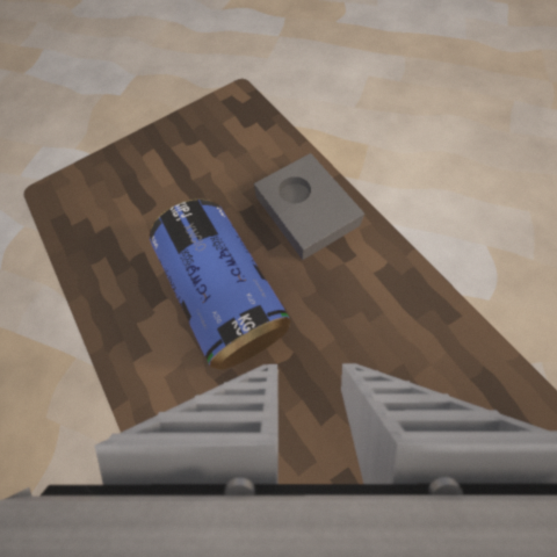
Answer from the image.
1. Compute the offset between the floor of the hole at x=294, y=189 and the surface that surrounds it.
~1cm
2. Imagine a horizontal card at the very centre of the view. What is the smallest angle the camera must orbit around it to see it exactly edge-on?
~69 degrees
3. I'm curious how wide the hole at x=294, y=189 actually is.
~3cm
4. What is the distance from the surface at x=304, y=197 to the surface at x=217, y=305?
~15cm
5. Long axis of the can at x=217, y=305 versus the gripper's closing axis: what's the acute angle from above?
~60 degrees
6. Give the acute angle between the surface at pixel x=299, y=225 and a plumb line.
~90 degrees
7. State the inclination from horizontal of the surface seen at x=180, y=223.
~4 degrees
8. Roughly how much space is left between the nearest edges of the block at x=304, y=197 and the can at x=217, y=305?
~4cm
